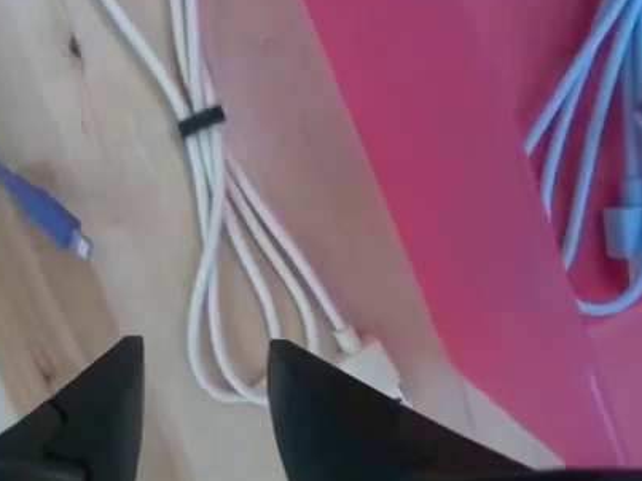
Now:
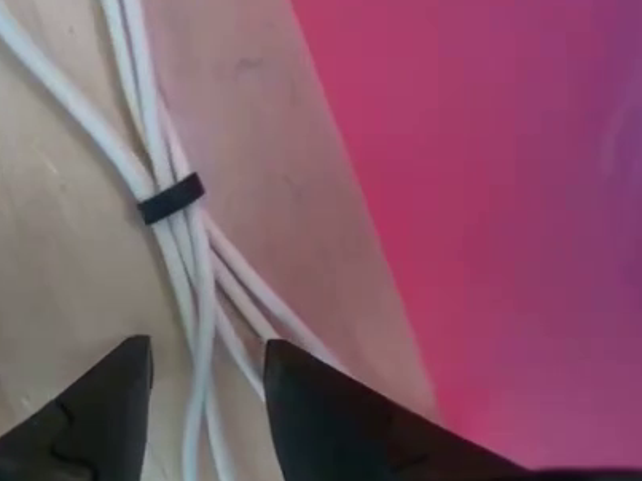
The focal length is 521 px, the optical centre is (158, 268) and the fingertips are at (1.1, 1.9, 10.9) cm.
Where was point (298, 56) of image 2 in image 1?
[308, 34]
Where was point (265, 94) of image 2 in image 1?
[282, 62]
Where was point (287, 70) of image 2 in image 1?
[299, 44]
